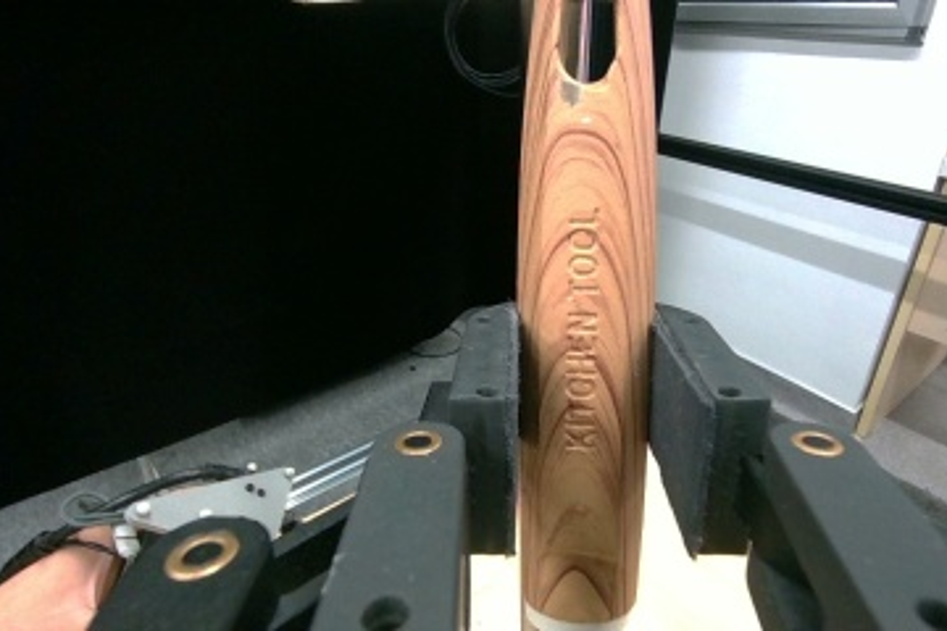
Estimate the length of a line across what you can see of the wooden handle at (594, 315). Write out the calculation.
Actual size ≈ 2.2 cm
Edges: (522, 315), (651, 315)
Size in pixels = 651 - 522 = 129 px
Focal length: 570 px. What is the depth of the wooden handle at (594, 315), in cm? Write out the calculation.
Depth = focal length · actual size / size in pixels = 570 · 2.2 / 129 = 9.7 cm
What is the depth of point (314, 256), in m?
1.341
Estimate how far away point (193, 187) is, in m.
1.100
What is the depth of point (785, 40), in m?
1.283
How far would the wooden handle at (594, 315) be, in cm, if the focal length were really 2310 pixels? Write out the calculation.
Depth = focal length · actual size / size in pixels = 2310 · 2.2 / 129 = 39.4 cm
